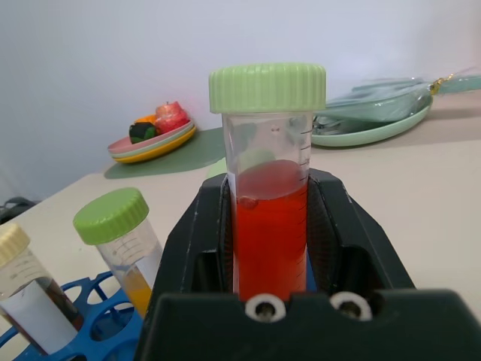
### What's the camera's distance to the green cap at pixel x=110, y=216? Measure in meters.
0.132 meters.

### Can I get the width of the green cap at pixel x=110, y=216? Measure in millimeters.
33 millimeters.

